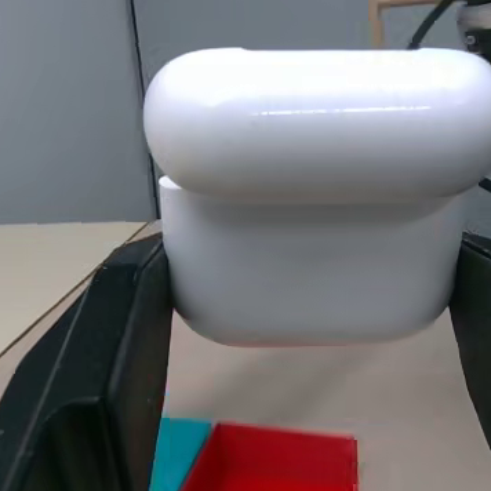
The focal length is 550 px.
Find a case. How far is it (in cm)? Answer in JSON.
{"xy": [327, 199], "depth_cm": 7.5}
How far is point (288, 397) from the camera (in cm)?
33.5
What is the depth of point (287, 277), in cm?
8.6
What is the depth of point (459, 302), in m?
0.090
